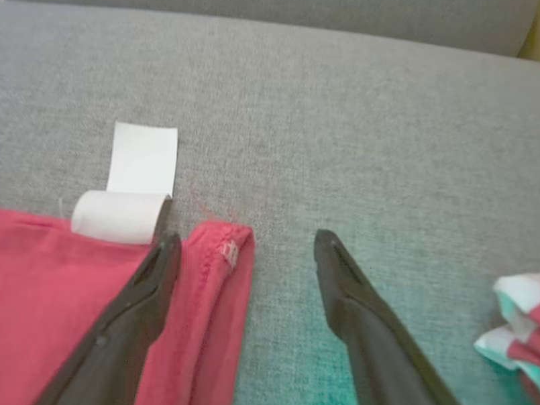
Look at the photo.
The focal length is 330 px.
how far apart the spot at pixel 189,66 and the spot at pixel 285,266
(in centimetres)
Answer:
11.5 cm
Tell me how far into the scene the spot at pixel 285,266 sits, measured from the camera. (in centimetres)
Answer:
11.8 cm
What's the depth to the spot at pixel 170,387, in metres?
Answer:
0.089 m
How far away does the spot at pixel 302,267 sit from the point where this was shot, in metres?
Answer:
0.118 m
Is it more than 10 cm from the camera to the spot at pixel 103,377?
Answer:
no
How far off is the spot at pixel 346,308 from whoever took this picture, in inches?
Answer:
3.1 in
